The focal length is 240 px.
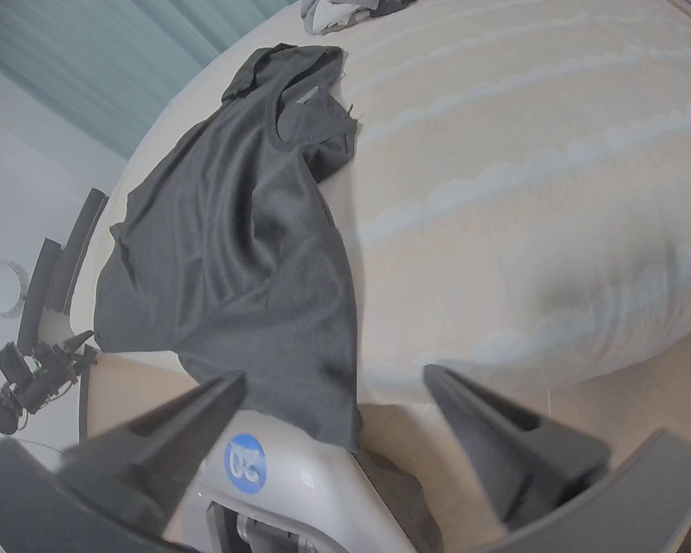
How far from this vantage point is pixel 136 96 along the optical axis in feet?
3.710

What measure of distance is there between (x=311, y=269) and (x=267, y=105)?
23.2 cm

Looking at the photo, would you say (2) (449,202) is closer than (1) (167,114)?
Yes

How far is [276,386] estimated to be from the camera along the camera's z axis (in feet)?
0.433

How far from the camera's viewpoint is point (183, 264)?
205mm

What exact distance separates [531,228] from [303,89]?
25.3cm

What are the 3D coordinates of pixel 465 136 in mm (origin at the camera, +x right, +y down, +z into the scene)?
(74, -82, 119)

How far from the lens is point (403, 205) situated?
0.124 meters

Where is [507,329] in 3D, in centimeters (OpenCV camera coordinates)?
(6.9, 2.4, 9.0)

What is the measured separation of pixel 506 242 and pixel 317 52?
1.008 feet

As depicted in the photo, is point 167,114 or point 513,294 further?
point 167,114

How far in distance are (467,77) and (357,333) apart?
19.8 centimetres

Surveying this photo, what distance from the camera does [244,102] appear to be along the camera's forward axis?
0.269m

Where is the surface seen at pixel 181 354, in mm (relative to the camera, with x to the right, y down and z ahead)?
(-134, 68, 166)

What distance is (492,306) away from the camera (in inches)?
3.71

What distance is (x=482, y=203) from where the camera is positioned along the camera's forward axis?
105 mm

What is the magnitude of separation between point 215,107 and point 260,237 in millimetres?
406

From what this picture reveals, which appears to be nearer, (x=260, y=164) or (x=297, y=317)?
(x=297, y=317)

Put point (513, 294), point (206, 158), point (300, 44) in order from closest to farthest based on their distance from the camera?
point (513, 294) → point (206, 158) → point (300, 44)

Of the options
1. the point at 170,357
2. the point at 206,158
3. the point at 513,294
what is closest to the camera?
the point at 513,294

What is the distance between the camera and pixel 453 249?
107mm

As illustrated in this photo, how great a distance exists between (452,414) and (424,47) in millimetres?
285

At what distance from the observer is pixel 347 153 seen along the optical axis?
0.151 m
